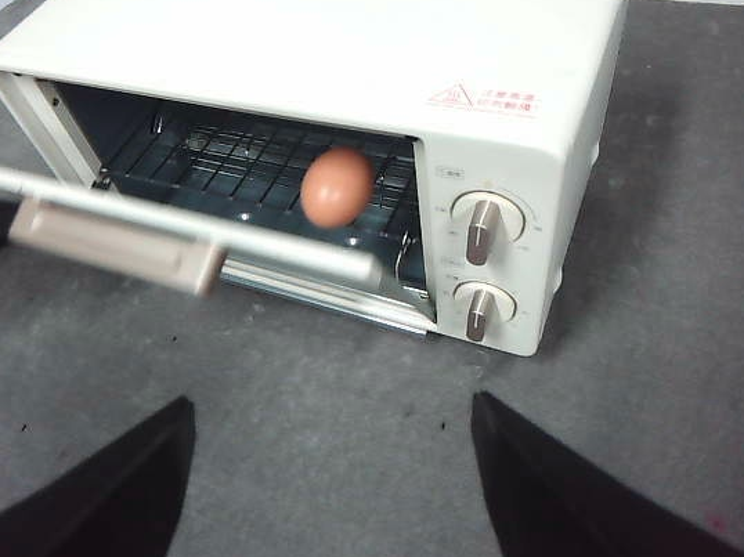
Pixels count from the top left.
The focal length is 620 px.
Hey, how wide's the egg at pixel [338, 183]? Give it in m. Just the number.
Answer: 0.054
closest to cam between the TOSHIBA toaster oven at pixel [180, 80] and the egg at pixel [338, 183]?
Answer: TOSHIBA toaster oven
